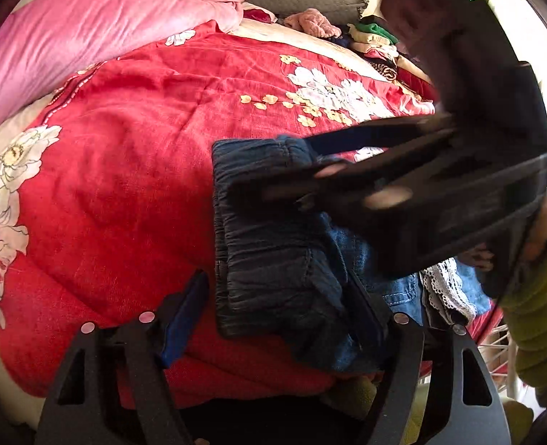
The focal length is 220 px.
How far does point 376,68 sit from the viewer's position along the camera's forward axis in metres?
1.262

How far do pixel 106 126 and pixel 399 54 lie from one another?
6.755 feet

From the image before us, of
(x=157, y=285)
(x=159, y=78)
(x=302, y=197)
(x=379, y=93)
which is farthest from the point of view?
(x=379, y=93)

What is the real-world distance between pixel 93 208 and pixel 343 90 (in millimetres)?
417

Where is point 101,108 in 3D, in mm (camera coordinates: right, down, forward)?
(-178, -116, 154)

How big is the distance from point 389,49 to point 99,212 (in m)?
2.032

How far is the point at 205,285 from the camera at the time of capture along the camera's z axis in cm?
10.5

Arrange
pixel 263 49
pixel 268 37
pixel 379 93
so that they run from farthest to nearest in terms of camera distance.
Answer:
pixel 268 37, pixel 379 93, pixel 263 49

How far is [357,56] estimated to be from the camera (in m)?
1.147

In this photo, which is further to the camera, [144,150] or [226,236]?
[144,150]

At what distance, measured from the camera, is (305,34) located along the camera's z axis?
1.111m

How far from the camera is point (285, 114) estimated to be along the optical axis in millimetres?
237

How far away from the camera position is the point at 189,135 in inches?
6.53

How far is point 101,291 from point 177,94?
22.3 cm

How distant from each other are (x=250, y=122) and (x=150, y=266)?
0.555 feet

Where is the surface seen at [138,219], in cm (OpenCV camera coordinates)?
(-8.2, -0.1, 11.8)

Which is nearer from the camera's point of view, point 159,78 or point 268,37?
point 159,78

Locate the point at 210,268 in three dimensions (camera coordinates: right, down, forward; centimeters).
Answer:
(-3.5, 2.6, 11.9)

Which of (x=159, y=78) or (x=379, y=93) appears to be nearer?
(x=159, y=78)

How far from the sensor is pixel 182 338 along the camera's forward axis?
2.98 inches

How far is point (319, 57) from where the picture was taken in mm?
451

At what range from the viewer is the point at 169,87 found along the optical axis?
21.2 cm

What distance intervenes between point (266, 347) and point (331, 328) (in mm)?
36
